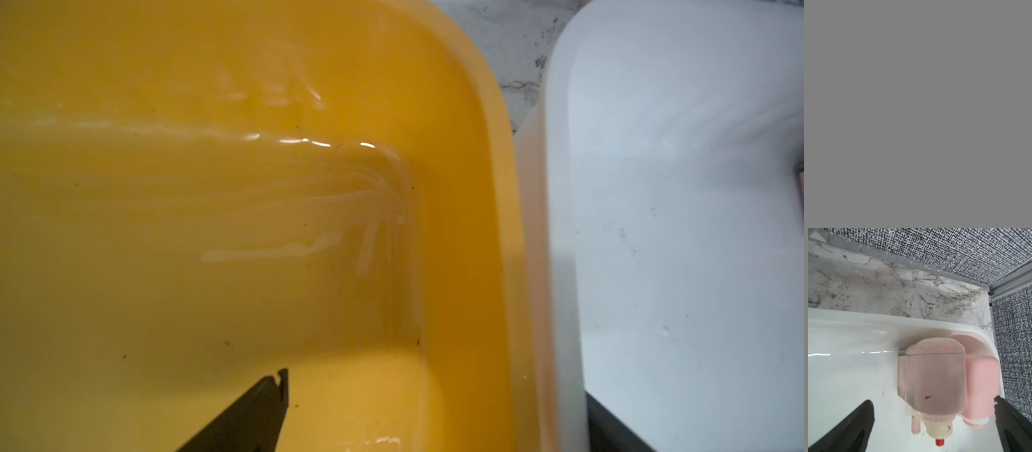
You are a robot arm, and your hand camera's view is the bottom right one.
- lateral gap from the fingertips to the white box at (818, 315) (cm; use signs: + is right): -7
- Up/down (gripper camera) from the gripper axis to the white box at (818, 315): up
